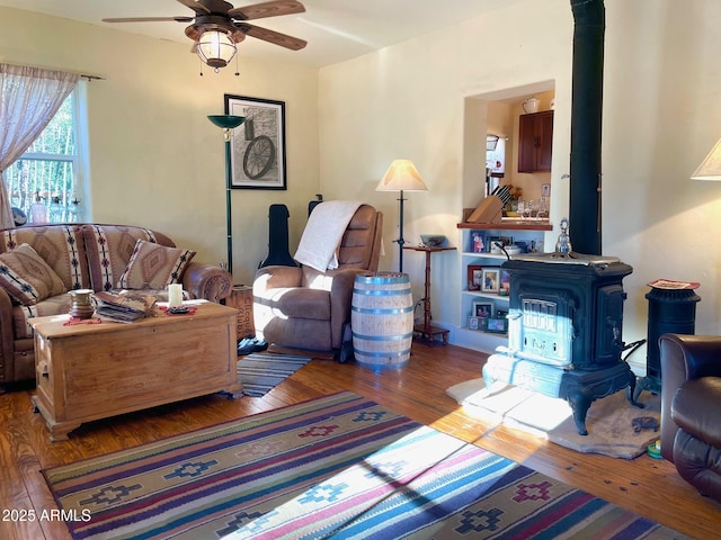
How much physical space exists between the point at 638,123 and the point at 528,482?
2.14 meters

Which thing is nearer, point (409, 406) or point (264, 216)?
point (409, 406)

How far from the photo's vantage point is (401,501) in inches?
75.1

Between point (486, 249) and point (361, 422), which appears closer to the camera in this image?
point (361, 422)

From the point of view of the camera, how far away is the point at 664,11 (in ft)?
9.50

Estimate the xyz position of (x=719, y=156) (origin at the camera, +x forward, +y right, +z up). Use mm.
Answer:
(2328, 1560, 492)

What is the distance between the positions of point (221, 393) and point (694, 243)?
8.92 feet

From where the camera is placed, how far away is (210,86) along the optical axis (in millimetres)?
4633

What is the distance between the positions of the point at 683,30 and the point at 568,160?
888 millimetres

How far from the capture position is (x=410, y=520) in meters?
1.79

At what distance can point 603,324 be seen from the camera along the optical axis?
2.49 metres

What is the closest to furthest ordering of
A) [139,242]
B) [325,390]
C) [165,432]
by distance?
[165,432]
[325,390]
[139,242]

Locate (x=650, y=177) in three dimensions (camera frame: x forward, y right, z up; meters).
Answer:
(3.01, 1.63, 0.52)

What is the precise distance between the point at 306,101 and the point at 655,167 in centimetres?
335

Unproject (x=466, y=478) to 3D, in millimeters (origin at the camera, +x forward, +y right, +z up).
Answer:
(2064, 411, -806)

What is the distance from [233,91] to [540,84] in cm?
264

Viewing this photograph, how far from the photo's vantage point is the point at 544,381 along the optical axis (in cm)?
255

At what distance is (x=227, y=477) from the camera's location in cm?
208

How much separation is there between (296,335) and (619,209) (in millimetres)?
2215

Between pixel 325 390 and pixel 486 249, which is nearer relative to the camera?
pixel 325 390

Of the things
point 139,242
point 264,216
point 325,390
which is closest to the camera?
point 325,390

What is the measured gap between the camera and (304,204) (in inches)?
211

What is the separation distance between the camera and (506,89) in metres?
3.71
